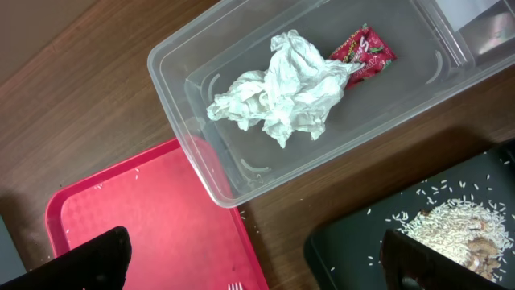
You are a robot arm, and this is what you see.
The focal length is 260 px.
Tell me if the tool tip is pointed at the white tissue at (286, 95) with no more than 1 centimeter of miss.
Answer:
no
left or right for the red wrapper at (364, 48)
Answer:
Right, as far as I can tell.
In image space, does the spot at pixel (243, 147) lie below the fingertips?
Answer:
No.
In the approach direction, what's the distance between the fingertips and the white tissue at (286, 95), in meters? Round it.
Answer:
0.23 meters forward.
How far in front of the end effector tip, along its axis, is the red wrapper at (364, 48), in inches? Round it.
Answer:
The red wrapper at (364, 48): 10 inches.
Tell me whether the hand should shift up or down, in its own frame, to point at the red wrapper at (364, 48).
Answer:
It's up.
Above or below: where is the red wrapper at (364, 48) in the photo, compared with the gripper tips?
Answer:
The red wrapper at (364, 48) appears above the gripper tips in the photo.
